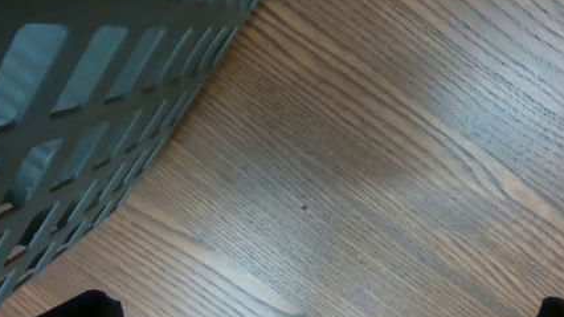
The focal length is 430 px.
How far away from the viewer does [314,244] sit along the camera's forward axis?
11.40 inches

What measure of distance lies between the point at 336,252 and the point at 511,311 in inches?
4.77

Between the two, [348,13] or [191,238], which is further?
[191,238]

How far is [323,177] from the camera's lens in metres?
0.28

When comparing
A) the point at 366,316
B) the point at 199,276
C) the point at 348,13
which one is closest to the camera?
the point at 348,13

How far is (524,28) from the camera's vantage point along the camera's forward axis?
23.0cm

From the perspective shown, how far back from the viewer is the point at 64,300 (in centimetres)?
35.1

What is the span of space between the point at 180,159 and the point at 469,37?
0.650ft

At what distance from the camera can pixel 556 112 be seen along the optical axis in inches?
9.25

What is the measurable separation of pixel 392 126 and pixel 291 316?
0.502 ft

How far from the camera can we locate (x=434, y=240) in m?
0.27

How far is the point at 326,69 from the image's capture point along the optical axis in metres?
0.26

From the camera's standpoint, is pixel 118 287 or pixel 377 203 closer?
pixel 377 203

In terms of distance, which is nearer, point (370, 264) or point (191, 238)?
point (370, 264)

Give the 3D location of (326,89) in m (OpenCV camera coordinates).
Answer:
(0.028, -0.042, 0.264)

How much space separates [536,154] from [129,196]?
0.27m

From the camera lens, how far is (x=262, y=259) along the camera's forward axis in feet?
0.99

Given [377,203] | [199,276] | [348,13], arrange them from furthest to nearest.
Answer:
[199,276] > [377,203] > [348,13]

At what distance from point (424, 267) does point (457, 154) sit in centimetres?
7.8

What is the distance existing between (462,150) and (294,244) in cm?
12.6

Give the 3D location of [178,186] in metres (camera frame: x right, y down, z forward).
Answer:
(-0.071, 0.019, 0.304)

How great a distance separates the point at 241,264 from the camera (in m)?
0.31

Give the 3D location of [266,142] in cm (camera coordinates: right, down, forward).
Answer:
(-0.9, -1.0, 28.1)
